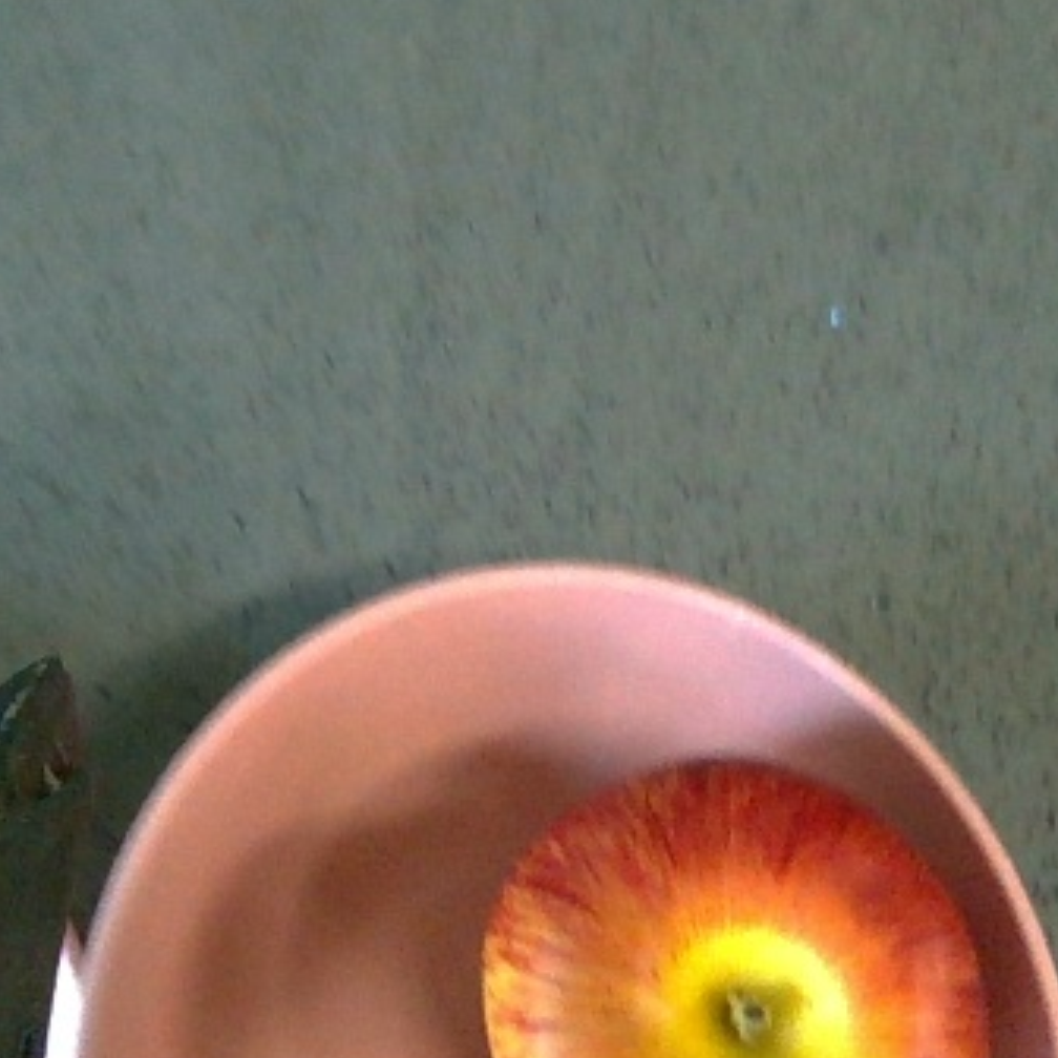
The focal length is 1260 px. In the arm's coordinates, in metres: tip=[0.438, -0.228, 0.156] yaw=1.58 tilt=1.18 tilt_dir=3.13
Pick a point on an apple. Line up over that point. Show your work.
Apple: at (735, 993)
Where the gripper would land: (479, 956)
Offset right in the picture ~ 0.031 m
Offset up in the picture ~ -0.006 m
Picture right, in the arm's axes = (cos(yaw), sin(yaw)) = (cos(1.58), sin(1.58)) = (-0.009, 1.000)
Picture up, in the arm's axes = (-sin(yaw), cos(yaw)) = (-1.000, -0.009)
Move = offset right * picture right + offset up * picture up = 0.031 * (-0.009, 1.000) + (-0.006) * (-1.000, -0.009) = (0.006, 0.031) m
Target = tip + move = (0.438, -0.228) + (0.006, 0.031) = (0.444, -0.197) m
Distance to move = sqrt(0.006**2 + 0.031**2) = 0.032 m
Lined up before the move (within 0.02 m)? 0.032 >= 0.02, so no
